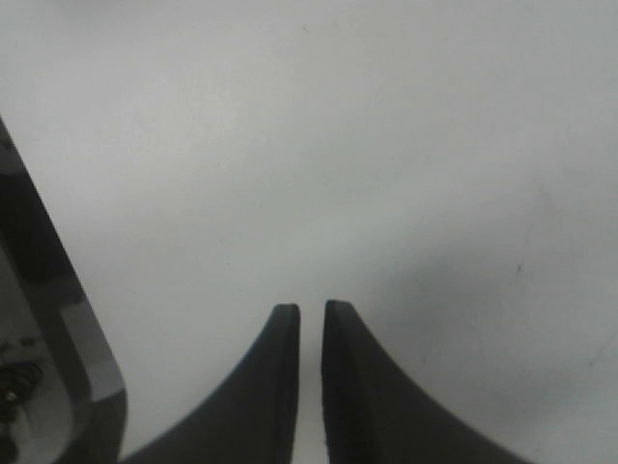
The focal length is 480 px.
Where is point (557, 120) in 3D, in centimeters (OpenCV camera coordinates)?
(12.0, -4.4, 23.3)

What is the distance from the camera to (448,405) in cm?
24.1

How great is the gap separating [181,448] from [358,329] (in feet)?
0.16

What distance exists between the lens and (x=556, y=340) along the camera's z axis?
239mm

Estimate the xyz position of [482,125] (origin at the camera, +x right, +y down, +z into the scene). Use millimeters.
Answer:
(84, -42, 234)

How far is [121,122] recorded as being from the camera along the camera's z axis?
9.19 inches

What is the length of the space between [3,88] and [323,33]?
155mm

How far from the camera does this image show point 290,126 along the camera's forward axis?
0.23m

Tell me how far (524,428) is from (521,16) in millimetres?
200

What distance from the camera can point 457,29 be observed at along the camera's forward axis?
0.758ft

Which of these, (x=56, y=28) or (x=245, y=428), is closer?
(x=245, y=428)

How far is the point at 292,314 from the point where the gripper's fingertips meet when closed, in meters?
0.01

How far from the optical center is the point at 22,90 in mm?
233

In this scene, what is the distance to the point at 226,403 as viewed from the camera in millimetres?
74

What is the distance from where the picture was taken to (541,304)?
0.782 feet

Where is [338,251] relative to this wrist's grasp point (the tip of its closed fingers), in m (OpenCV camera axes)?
(0.015, -0.012, 0.116)

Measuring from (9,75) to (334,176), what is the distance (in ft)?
0.54

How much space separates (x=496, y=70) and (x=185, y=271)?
0.587 ft

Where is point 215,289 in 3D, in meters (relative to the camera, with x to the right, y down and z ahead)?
(-0.046, 0.038, 0.238)

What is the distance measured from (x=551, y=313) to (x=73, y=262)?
0.23 meters

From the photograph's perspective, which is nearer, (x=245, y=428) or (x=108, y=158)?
(x=245, y=428)

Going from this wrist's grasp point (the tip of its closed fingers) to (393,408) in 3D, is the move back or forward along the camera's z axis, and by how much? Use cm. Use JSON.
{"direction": "back", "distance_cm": 4.7}

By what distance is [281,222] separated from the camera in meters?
0.24

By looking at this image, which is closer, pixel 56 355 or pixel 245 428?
pixel 245 428

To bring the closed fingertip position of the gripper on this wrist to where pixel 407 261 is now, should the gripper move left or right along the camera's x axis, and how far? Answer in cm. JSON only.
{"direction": "right", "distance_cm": 4.8}
